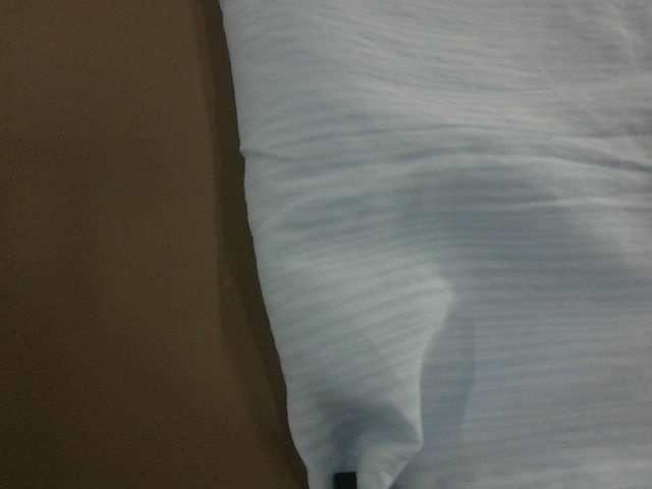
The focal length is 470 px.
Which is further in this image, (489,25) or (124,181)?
(489,25)

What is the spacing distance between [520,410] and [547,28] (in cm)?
17.0

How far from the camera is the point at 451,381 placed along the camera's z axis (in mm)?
168

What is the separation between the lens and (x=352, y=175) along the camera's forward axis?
0.175 meters

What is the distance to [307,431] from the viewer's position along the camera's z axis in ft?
0.502

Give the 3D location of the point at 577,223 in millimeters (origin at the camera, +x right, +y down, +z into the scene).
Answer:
(98, -9, 184)

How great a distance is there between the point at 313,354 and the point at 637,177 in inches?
6.13

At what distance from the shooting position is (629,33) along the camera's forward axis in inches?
8.75

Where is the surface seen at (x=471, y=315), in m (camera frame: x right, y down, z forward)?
(0.054, 0.025, 0.176)

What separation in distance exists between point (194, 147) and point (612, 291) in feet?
0.565

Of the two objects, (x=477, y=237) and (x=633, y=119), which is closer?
(x=477, y=237)

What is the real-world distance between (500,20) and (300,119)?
0.112 meters

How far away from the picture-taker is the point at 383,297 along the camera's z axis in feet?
0.541

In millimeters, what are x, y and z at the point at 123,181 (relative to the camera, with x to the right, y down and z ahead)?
(-76, -25, 178)

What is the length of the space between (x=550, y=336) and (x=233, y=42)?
168 millimetres

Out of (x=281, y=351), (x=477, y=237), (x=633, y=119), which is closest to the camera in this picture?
(x=281, y=351)

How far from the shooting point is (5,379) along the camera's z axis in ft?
0.508

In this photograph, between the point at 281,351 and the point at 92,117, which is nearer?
the point at 281,351

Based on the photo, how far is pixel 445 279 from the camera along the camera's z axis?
0.584 feet

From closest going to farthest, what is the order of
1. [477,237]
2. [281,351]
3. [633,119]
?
[281,351] < [477,237] < [633,119]

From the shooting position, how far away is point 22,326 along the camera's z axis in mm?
160

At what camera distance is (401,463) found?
15.4cm

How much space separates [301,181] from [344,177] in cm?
1.6
